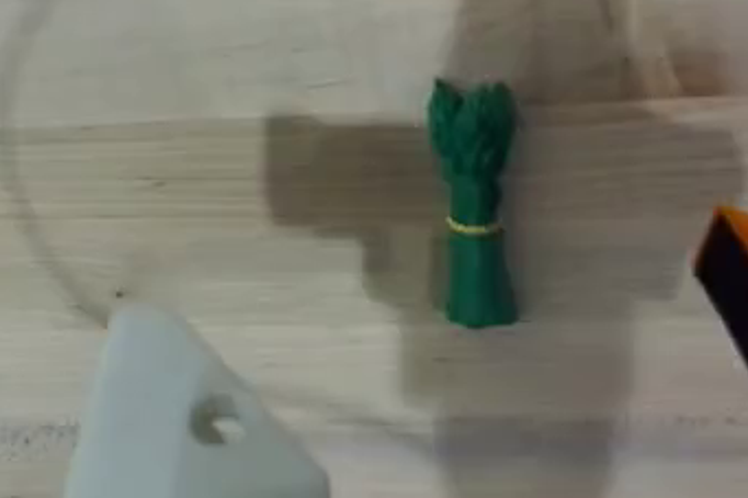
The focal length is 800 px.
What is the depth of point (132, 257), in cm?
34.5
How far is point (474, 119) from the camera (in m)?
0.291
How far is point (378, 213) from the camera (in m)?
0.331
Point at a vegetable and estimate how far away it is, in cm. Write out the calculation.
Location: (474, 202)
Opposite edges: (471, 86), (473, 327)
Apparent size = sqrt((473 - 471)^2 + (327 - 86)^2) = 241 px
Real size ≈ 9.3 cm
Depth = focal length * real size / apparent size = 800 * 9.3 / 241 = 30.9 cm
